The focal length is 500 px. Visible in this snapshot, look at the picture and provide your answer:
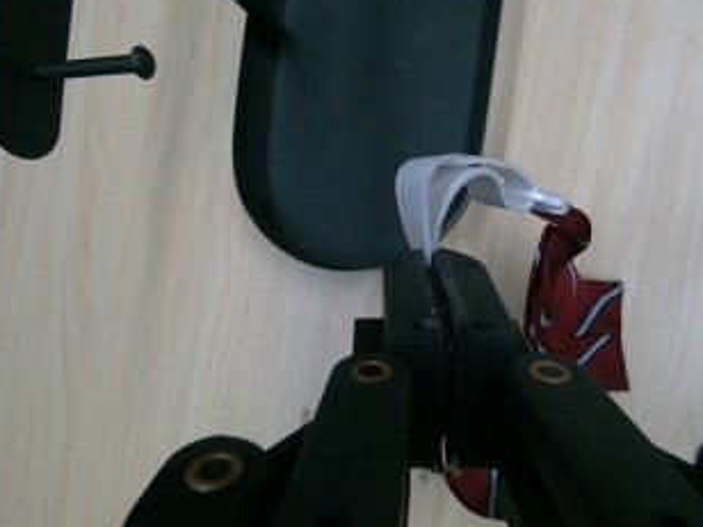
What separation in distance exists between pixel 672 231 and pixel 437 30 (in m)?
0.181

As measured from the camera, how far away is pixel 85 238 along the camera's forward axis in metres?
0.385

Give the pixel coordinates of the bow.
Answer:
(569, 300)

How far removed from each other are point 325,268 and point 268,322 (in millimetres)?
65

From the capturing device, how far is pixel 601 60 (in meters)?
0.273

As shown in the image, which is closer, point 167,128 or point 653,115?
point 653,115

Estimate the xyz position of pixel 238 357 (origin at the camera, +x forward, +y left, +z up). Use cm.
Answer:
(34.5, 7.7, -6.4)

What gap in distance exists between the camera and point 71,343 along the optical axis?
0.389 meters

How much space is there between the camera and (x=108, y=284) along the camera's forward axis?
37.9cm

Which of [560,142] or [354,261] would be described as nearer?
[560,142]

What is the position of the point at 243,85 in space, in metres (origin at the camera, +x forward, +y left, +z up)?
(0.312, 0.067, 0.111)

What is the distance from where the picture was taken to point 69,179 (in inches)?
15.38

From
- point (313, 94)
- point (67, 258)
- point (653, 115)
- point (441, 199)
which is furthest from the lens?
point (67, 258)

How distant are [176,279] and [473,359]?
317 mm

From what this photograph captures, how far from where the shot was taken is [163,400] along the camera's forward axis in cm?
36.3

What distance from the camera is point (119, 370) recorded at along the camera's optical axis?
1.230 ft

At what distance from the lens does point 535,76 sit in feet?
0.932

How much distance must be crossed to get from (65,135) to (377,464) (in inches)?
16.63
